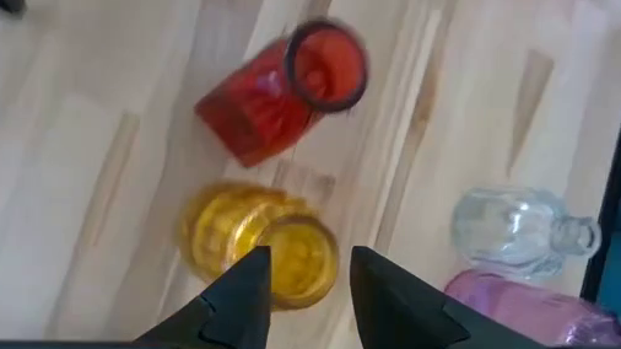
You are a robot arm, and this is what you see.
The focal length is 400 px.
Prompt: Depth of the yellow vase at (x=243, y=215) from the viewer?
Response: 16.5 cm.

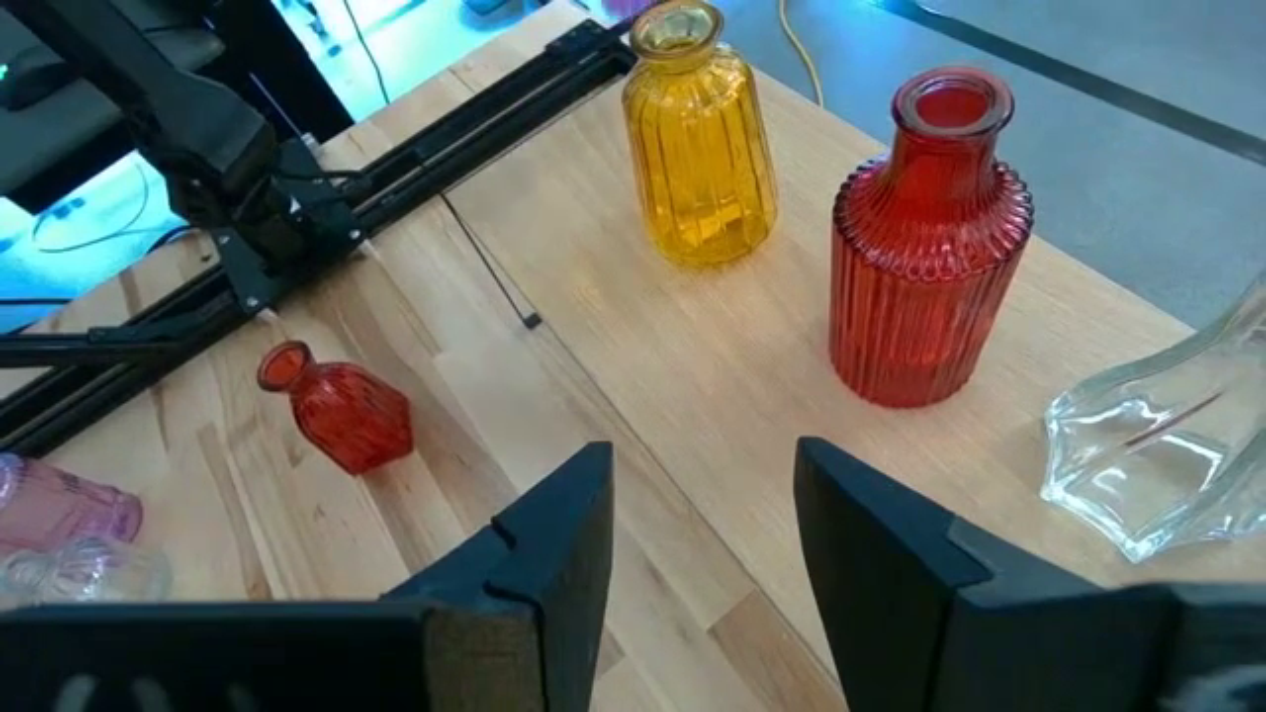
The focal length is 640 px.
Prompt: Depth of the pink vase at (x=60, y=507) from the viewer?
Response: 44.4 cm.

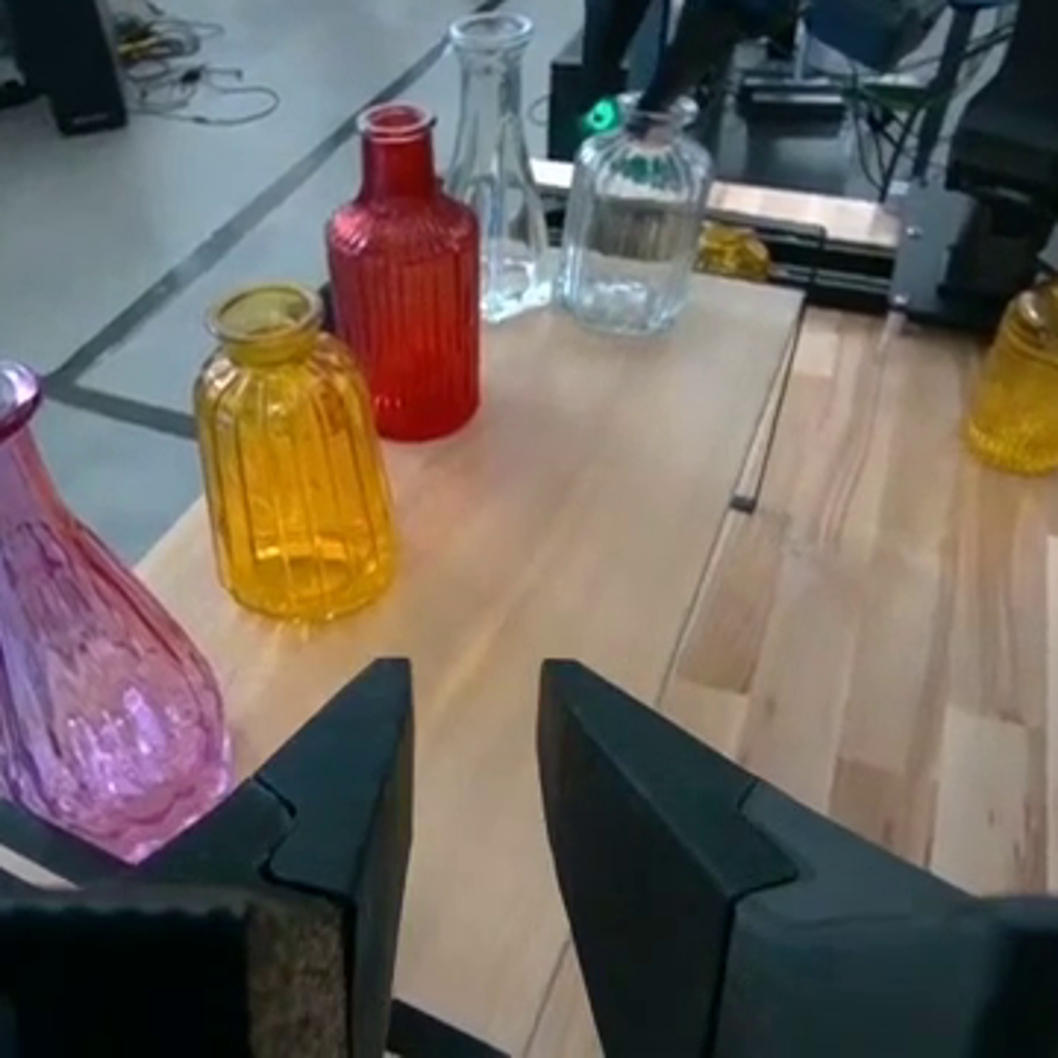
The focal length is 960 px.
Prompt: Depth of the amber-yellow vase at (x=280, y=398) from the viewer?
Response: 28.6 cm.

